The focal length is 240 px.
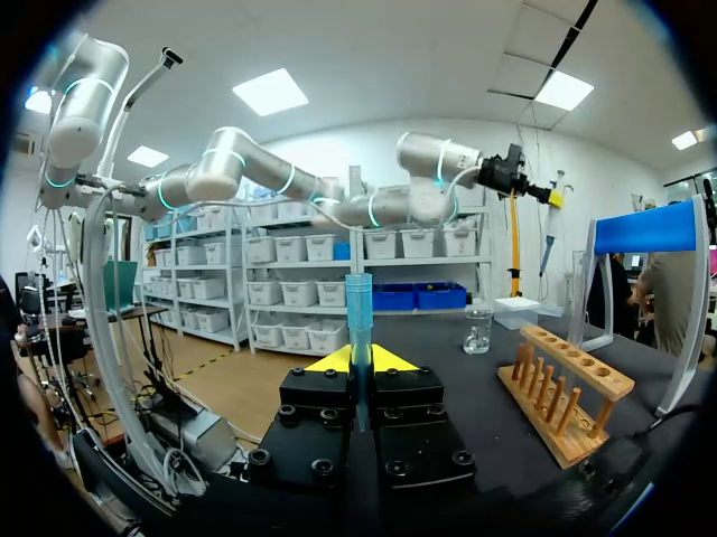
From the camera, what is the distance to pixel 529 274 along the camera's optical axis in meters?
2.17

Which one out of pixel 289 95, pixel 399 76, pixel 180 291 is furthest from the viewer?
pixel 180 291

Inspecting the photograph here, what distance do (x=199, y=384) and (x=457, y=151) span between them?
221.5 centimetres

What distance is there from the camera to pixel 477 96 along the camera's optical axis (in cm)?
183.1

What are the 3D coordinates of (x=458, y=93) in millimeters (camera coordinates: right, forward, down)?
(985, 1843, -1741)

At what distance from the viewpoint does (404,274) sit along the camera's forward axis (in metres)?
2.46

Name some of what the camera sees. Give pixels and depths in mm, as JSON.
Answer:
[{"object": "blue stopper", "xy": [359, 305], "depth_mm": 100}]

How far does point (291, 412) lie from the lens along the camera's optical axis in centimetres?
6.8

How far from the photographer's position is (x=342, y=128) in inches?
100.83

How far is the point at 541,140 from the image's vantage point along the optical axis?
2113mm

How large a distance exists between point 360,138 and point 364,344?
2.85 metres

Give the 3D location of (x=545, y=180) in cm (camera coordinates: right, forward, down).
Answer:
(221.5, 213.2, -98.9)

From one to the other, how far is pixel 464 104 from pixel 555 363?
8.804 ft

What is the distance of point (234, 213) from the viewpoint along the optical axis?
93.15 inches

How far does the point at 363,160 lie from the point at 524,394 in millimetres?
2670

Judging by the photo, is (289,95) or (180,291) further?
(180,291)

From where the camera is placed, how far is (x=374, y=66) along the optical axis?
155.9 centimetres

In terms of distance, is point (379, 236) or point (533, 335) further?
point (379, 236)
